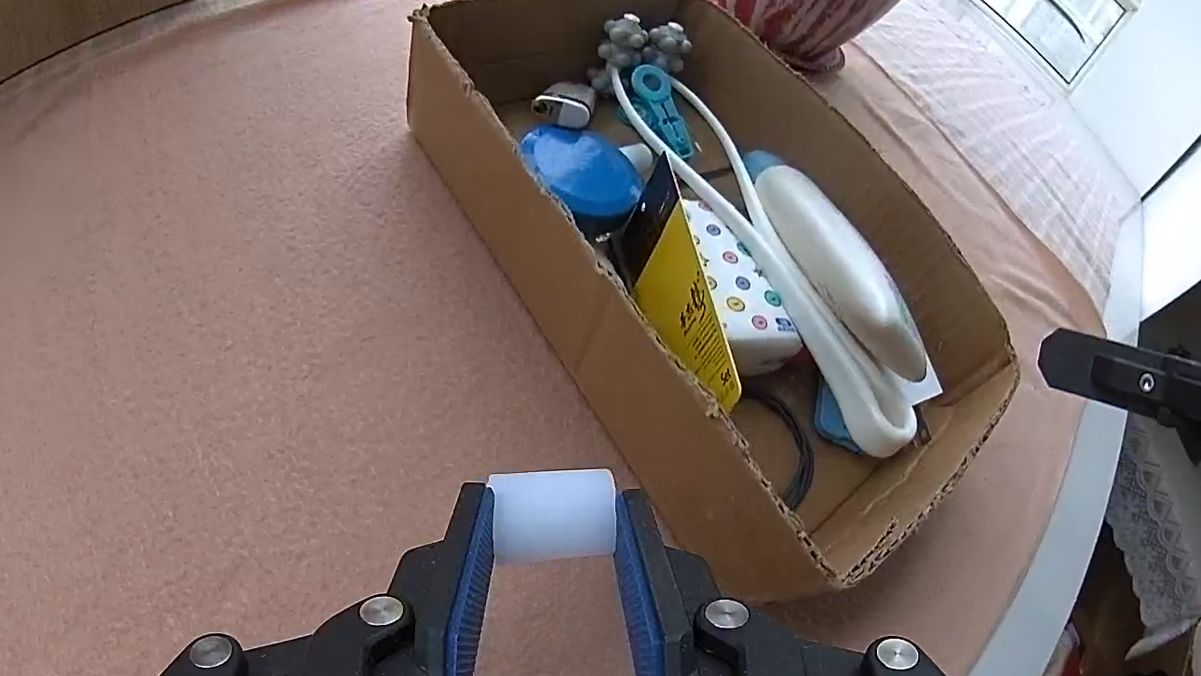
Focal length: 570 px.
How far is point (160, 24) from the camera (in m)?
0.273
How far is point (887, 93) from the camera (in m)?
0.416
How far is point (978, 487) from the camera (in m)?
0.229
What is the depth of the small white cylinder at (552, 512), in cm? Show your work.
True size ≈ 1.9 cm
Edges: (550, 471), (555, 558)
Size in the image = sqrt((555 - 550)^2 + (558 - 471)^2) = 87 px
Distance = focal length * true size / size in the image = 570 * 1.9 / 87 = 12.4 cm
